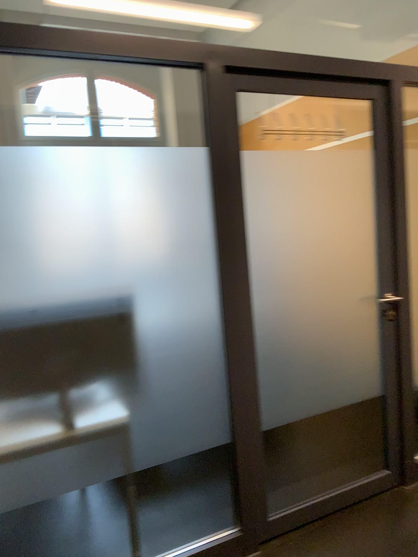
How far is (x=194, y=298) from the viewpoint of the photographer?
186 cm

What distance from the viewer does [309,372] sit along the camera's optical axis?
2172 millimetres

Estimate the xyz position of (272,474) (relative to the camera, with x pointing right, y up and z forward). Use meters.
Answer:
(0.35, -1.11, 2.61)

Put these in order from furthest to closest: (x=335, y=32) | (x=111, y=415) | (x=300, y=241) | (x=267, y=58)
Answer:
(x=335, y=32) → (x=300, y=241) → (x=267, y=58) → (x=111, y=415)

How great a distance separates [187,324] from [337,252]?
842mm

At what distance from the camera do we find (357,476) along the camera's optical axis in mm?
2492

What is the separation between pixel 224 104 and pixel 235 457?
4.94 ft

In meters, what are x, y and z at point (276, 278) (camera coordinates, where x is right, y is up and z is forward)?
(0.30, -0.01, 2.06)

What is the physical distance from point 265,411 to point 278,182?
3.34 ft

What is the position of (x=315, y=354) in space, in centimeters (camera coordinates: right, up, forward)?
(50, -37, 218)

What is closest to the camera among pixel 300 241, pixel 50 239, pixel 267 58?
pixel 50 239

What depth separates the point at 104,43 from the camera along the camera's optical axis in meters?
1.61

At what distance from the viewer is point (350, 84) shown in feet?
6.99

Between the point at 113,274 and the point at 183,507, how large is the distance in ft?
4.48

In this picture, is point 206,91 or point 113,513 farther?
point 113,513

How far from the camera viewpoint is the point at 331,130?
402cm

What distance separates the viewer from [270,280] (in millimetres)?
2041

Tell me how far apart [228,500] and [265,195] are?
1560 mm

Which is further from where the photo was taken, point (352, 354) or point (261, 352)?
point (352, 354)

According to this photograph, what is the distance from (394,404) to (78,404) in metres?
1.61

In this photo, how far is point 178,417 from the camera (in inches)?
73.1

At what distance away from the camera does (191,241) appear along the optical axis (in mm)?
1840

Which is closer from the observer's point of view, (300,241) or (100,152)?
(100,152)
